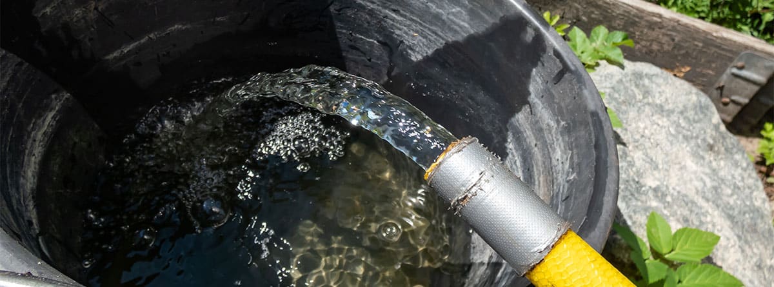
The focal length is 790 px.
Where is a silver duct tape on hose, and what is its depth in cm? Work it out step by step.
Location: (496, 204)
Endpoints: (444, 154), (546, 253)
Apparent span = sqrt((546 - 444)**2 + (253 - 154)**2) = 142 px
True span ~ 7.3 cm
Distance = focal length * true span / apparent span = 790 * 7.3 / 142 = 40.6 cm
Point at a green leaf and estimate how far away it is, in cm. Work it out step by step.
Location: (692, 245)
Endpoints: (664, 255), (720, 237)
Apparent span = sqrt((720 - 664)**2 + (255 - 237)**2) = 59 px
True span ~ 4.0 cm
Distance = focal length * true span / apparent span = 790 * 4.0 / 59 = 53.6 cm
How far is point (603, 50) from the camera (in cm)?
65.9
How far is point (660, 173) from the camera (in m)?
0.607
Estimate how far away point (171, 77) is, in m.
0.589
